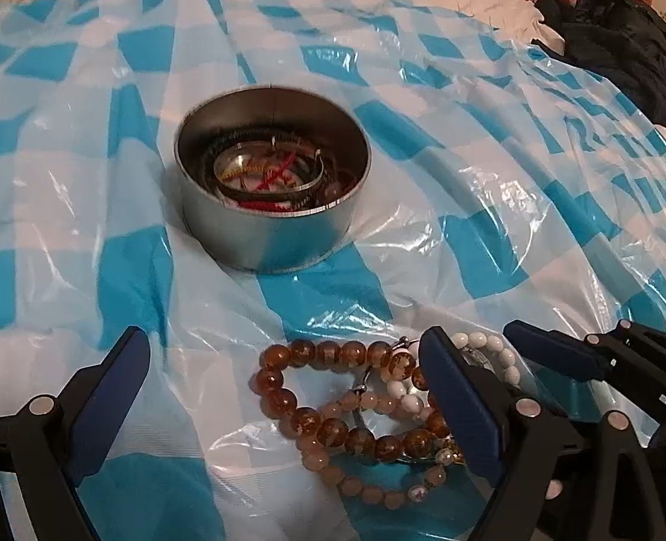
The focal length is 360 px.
Prompt: How far does point (x=449, y=511) sit from point (x=274, y=148)?
(A) 21.2 centimetres
(B) 32.4 centimetres
Response: A

Prompt: Point (x=449, y=511) or point (x=370, y=328): which one is farther away from the camera?
(A) point (x=449, y=511)
(B) point (x=370, y=328)
Response: B

Prompt: Farther one, point (x=227, y=279) or point (x=576, y=187)?
(A) point (x=576, y=187)
(B) point (x=227, y=279)
Response: A

Prompt: Say the depth of point (x=147, y=521).
(A) 8.2 centimetres
(B) 16.9 centimetres
Response: A

Prompt: Say the depth of point (x=118, y=480).
(A) 32.5 centimetres
(B) 21.2 centimetres
(C) 13.8 centimetres
(D) 8.9 centimetres
Response: D

Prompt: Guess how far point (x=274, y=148) is from the lens.
(A) 21.0 centimetres
(B) 5.4 centimetres
(C) 10.7 centimetres
Response: A

